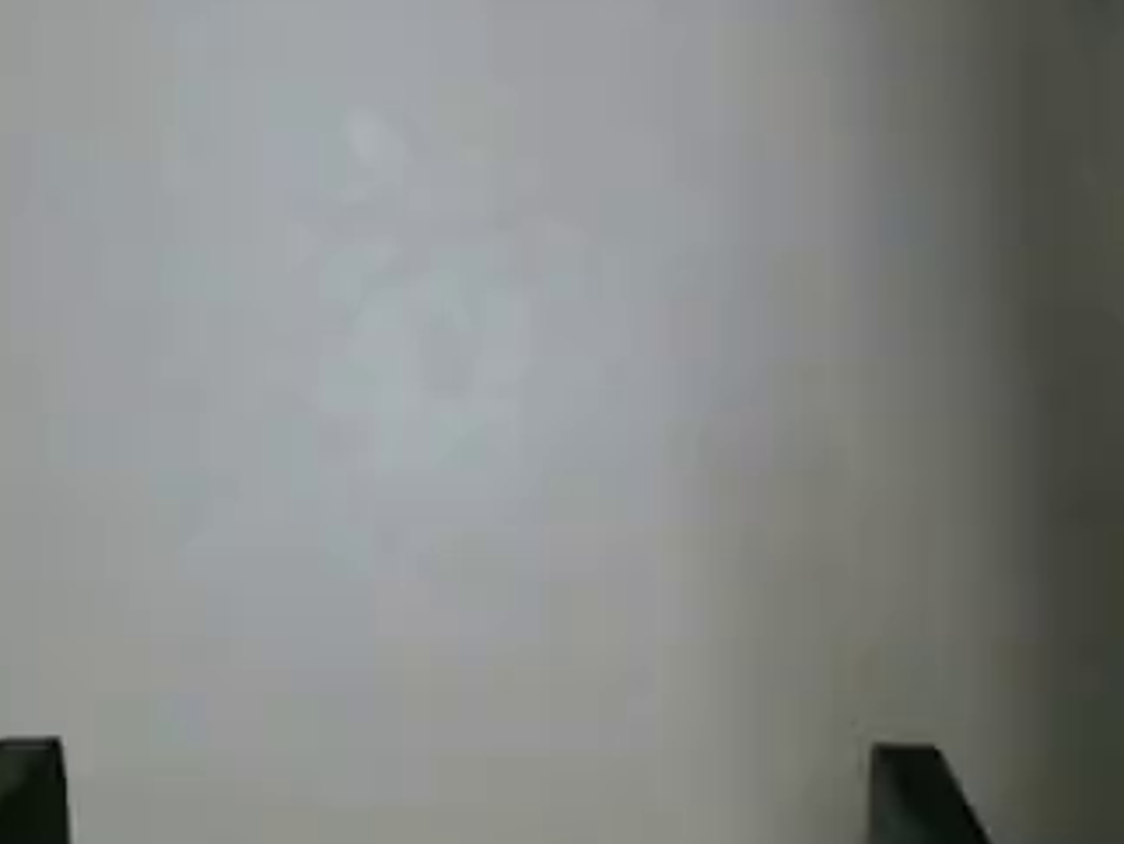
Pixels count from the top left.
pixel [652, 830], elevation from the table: 0 millimetres
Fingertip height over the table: 376 millimetres
